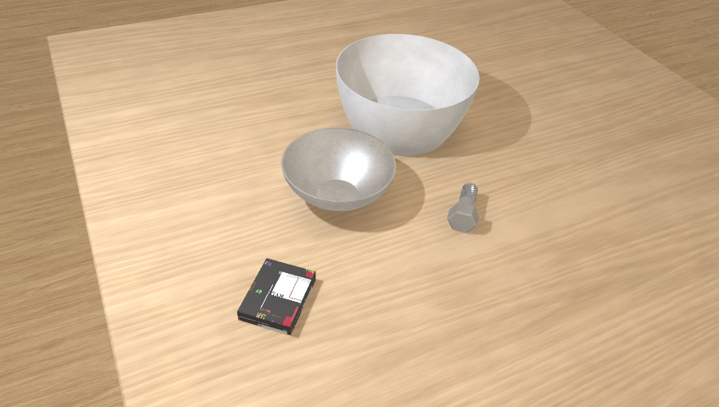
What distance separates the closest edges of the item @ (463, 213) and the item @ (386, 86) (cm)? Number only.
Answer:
7.7
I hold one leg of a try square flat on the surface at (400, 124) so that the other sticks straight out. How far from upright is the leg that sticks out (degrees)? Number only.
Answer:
80
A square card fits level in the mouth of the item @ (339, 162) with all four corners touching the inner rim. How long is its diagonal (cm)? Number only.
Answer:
13.2
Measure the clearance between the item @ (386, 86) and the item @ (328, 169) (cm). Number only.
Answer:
1.7
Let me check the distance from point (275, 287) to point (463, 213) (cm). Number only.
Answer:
23.2
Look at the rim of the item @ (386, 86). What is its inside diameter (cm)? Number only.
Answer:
18.9
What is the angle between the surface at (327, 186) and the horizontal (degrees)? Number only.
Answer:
1
